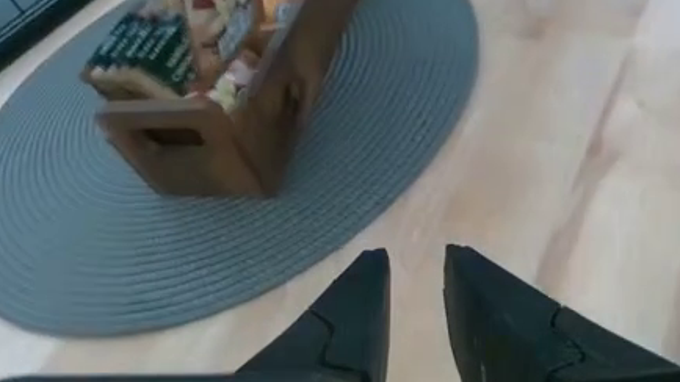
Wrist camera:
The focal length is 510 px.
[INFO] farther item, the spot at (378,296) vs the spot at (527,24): the spot at (527,24)
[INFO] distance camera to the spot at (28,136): 37.6 centimeters
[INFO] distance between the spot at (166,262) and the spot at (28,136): 19.5 centimeters
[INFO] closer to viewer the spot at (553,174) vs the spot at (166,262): the spot at (553,174)
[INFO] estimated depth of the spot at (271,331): 22.1 centimeters
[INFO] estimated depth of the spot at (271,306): 22.8 centimeters
